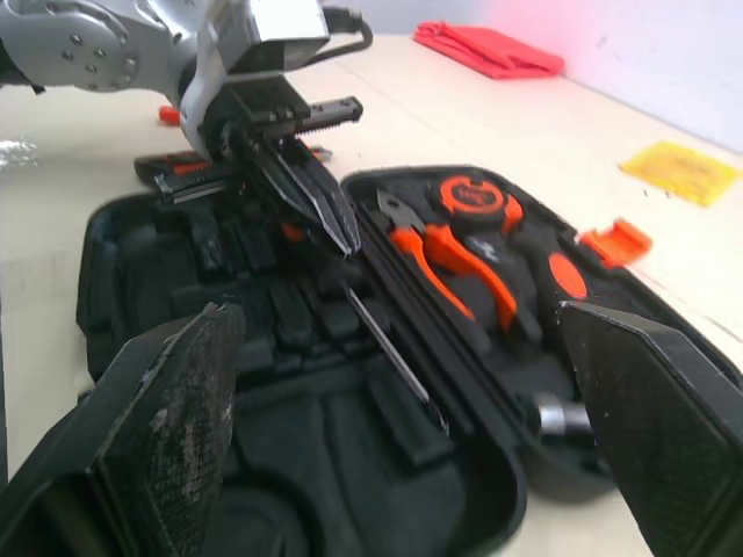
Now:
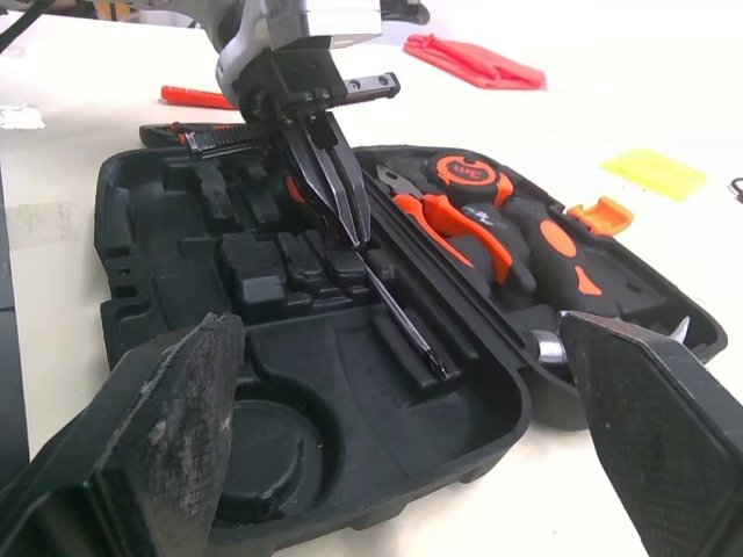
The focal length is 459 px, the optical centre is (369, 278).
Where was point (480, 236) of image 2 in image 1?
[483, 274]
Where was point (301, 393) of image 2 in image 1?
[284, 484]
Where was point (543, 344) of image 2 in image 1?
[544, 410]
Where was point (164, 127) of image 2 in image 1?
[159, 159]
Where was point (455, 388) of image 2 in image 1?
[449, 463]
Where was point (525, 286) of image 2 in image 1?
[530, 335]
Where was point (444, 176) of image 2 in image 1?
[447, 203]
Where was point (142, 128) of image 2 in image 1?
[136, 161]
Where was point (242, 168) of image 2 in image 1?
[236, 207]
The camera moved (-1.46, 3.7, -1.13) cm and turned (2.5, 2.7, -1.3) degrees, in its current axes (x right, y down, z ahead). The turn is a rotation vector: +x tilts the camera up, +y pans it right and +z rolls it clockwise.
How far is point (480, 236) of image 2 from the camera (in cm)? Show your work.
In image 1: (483, 274)
Lens distortion: small
Corrected for the turn = (483, 274) rotated by (-2.5, -2.7, 1.3) degrees = (460, 296)
Shift in y = 296 - 236 = 60 px
Pixels from centre = 296 - 278 = 18 px
Depth = (focal length × move down - pixels from centre × move ahead) / shift = (459 × 3.7 - 18 × (-1.13)) / 60 = (1698.3 - (-20.34)) / 60 = 1718.64 / 60 = 28.6 cm
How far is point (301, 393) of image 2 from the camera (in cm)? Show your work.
In image 1: (284, 484)
Lens distortion: small
Corrected for the turn = (284, 484) rotated by (-2.5, -2.7, 1.3) degrees = (254, 509)
Shift in y = 509 - 393 = 116 px
Pixels from centre = 509 - 278 = 231 px
Depth = (focal length × move down - pixels from centre × move ahead) / shift = (459 × 3.7 - 231 × (-1.13)) / 116 = (1698.3 - (-261.03)) / 116 = 1959.33 / 116 = 16.9 cm
